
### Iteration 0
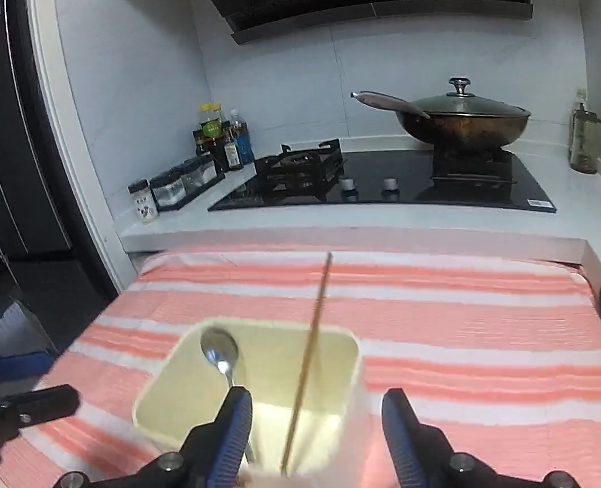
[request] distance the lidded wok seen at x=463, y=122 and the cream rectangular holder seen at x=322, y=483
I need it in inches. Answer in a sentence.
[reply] I'd say 25.1in.
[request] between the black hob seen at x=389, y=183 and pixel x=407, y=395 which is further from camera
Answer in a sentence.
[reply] The farther one is the black hob seen at x=389, y=183.
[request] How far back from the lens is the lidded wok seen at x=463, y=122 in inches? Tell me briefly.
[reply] About 23.1in from the camera.
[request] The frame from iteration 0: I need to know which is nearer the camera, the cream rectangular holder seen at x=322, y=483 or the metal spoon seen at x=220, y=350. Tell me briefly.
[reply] The cream rectangular holder, it seems.

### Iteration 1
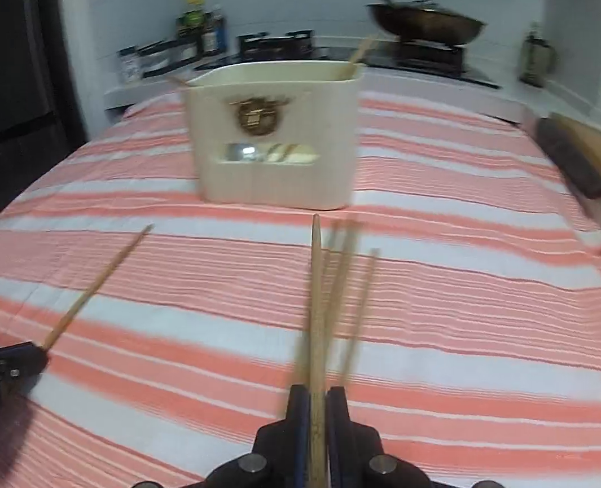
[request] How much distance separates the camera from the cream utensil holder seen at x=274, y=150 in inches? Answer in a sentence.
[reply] The cream utensil holder seen at x=274, y=150 sits about 11.8in away.

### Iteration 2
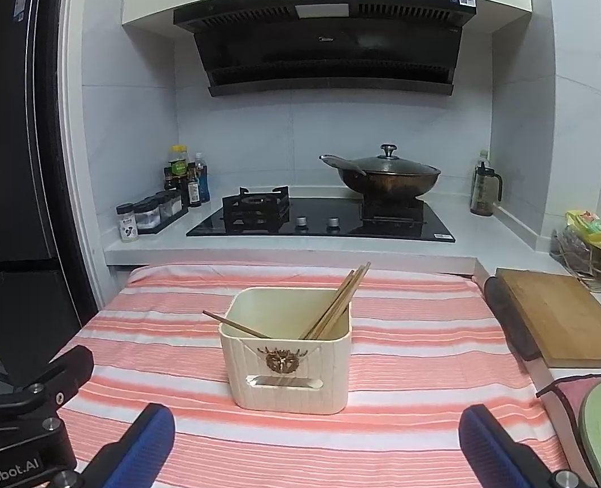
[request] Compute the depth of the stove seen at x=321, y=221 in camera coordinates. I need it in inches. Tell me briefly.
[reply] Maybe 40.8in.
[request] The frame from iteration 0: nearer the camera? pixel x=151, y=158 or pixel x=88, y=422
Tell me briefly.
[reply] pixel x=88, y=422
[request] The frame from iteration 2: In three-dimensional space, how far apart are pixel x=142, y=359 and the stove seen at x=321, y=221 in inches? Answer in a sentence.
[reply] That's roughly 26.0in.
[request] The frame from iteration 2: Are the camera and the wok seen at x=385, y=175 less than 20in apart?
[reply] no
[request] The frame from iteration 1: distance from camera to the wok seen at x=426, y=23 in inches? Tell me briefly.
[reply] Estimated at 26.8in.
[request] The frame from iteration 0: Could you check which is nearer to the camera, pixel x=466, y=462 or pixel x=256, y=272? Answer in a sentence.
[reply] Pixel x=466, y=462 is nearer.
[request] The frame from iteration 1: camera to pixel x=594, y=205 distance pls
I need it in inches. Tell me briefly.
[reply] Close to 12.0in.
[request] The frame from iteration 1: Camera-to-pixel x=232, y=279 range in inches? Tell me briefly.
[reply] Looks like 10.2in.
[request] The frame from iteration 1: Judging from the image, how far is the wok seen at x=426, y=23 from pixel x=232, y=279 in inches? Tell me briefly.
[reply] About 31.2in, straight-line.
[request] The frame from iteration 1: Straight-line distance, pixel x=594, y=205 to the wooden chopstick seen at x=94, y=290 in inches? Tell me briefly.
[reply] approx 21.1in
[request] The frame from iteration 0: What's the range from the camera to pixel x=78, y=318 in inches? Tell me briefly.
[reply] Looks like 42.4in.
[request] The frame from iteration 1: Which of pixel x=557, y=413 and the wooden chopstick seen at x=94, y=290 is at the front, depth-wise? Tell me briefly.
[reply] Closer: pixel x=557, y=413
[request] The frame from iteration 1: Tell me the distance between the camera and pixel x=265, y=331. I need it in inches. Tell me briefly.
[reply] Looks like 8.7in.
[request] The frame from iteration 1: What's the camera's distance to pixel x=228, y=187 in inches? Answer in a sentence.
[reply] The depth is 13.2in.
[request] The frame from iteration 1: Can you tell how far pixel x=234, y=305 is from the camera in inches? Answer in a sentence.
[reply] Its depth is about 9.4in.
